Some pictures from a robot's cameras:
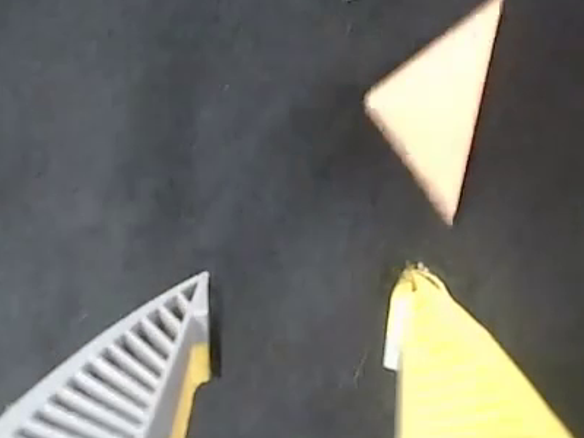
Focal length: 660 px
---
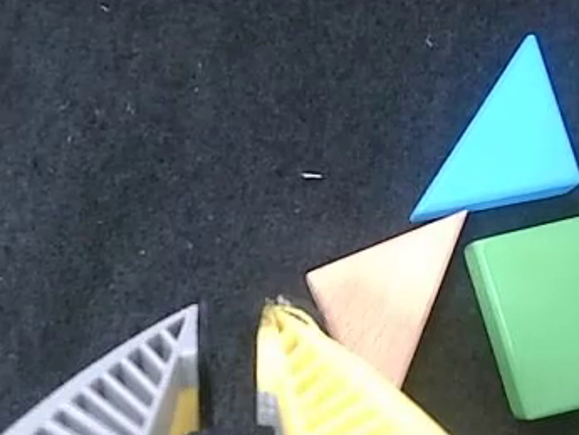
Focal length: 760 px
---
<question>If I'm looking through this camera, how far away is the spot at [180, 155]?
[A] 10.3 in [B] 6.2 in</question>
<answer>[B] 6.2 in</answer>
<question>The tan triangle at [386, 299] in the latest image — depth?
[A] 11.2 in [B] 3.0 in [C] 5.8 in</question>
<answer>[C] 5.8 in</answer>
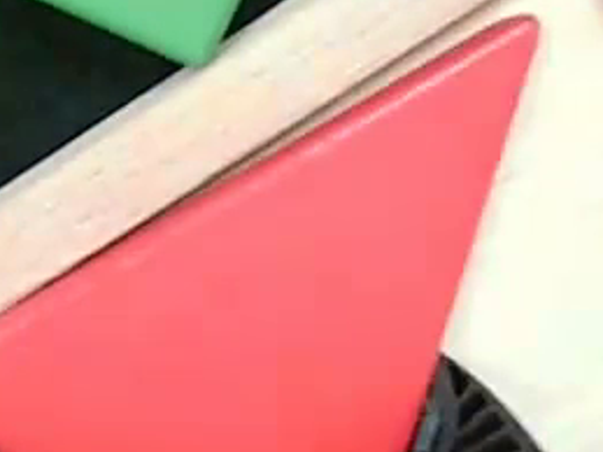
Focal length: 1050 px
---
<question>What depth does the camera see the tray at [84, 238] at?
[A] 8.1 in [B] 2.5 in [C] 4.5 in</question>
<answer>[C] 4.5 in</answer>
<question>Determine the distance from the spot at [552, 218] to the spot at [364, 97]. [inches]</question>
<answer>1.1 in.</answer>
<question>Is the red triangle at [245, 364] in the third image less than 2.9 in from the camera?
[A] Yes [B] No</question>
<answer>[B] No</answer>
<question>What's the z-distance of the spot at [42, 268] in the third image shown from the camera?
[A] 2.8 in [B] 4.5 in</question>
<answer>[B] 4.5 in</answer>
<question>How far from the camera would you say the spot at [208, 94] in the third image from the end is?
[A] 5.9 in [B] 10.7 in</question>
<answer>[A] 5.9 in</answer>
